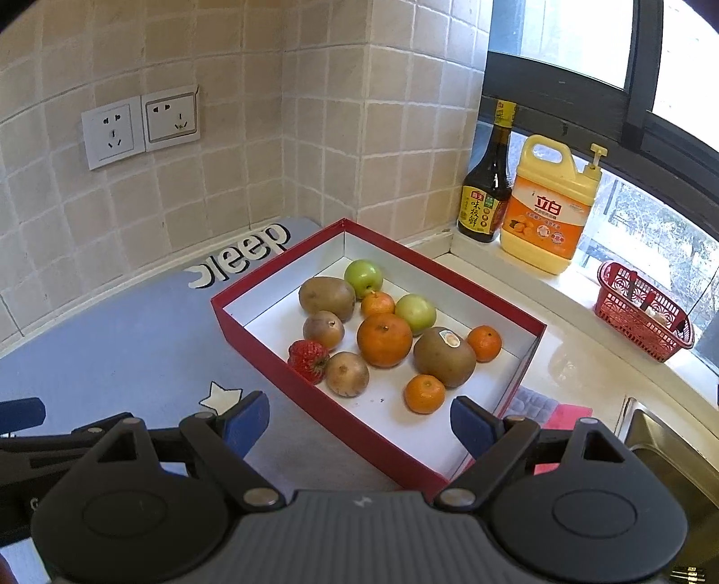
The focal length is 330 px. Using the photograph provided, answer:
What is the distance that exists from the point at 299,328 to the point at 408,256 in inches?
6.35

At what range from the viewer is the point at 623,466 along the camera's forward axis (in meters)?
0.05

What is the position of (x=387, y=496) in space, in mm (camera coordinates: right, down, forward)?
(4, 34, 56)

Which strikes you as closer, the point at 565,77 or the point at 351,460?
the point at 351,460

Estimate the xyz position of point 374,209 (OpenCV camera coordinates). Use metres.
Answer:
(0.013, -0.147, 0.457)

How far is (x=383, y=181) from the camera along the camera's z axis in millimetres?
439

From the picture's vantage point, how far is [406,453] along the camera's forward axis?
228mm

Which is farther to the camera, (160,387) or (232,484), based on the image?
(160,387)

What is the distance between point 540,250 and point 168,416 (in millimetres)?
591

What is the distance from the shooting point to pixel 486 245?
0.59 meters

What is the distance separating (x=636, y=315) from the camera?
1.281 ft

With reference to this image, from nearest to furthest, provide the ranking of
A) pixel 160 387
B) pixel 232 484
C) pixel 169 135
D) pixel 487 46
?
pixel 232 484, pixel 160 387, pixel 169 135, pixel 487 46

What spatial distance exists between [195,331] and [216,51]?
1.275ft

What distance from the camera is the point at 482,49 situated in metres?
0.40

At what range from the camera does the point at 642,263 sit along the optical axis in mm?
463

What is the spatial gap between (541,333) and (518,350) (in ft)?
0.17

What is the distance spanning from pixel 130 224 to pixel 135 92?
190mm

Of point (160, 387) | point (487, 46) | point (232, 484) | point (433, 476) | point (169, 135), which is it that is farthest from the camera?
point (487, 46)

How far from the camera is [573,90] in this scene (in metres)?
0.39

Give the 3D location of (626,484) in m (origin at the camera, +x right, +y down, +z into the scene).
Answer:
(0.055, 0.036, 0.048)

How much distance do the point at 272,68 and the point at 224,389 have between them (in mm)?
459

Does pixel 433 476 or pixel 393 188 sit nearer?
pixel 433 476

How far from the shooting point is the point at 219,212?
19.06 inches
